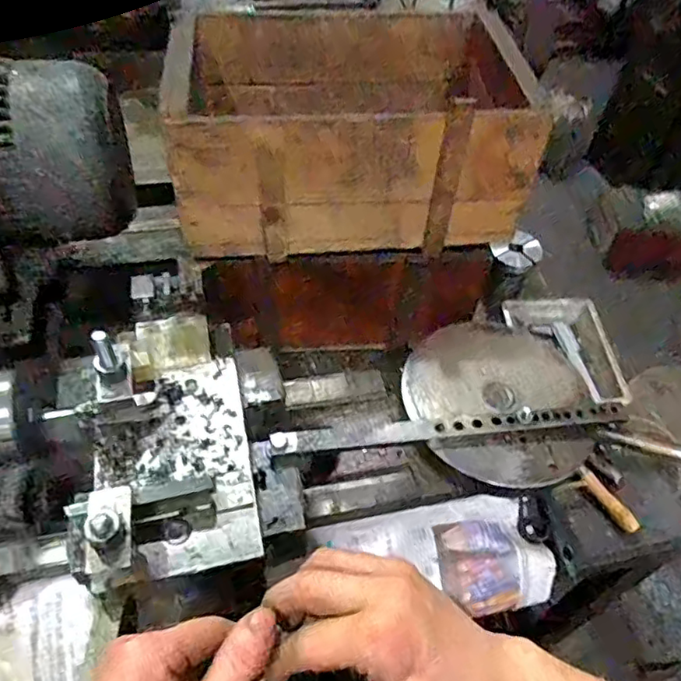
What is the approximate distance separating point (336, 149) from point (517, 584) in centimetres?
46.2

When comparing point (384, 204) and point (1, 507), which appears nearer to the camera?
point (1, 507)

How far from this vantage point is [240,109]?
0.732 m

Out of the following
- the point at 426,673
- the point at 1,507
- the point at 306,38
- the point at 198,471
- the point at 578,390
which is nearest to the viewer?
the point at 426,673

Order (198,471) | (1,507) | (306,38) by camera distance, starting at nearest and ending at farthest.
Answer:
1. (198,471)
2. (1,507)
3. (306,38)

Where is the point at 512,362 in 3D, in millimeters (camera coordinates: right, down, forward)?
(176, 22, 599)

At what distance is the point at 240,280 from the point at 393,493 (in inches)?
11.79

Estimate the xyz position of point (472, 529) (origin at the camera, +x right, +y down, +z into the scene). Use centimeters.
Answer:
(13.5, 19.3, 59.4)

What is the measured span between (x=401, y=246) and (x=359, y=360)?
17.9 cm

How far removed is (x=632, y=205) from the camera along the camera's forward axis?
2.023 m

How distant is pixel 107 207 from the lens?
668mm

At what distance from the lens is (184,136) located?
526mm

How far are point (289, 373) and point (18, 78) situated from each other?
42.8cm

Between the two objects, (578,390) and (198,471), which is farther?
(578,390)

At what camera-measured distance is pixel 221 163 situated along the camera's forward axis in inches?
21.50

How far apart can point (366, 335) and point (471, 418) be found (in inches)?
9.33

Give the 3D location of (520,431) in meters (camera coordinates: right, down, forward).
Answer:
(0.167, 0.085, 0.543)

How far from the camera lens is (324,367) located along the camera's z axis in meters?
0.766

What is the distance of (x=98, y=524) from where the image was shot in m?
0.351

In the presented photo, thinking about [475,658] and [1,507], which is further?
[1,507]

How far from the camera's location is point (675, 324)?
1.914 meters

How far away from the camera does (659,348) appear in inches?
75.94

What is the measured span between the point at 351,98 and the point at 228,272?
0.267 metres
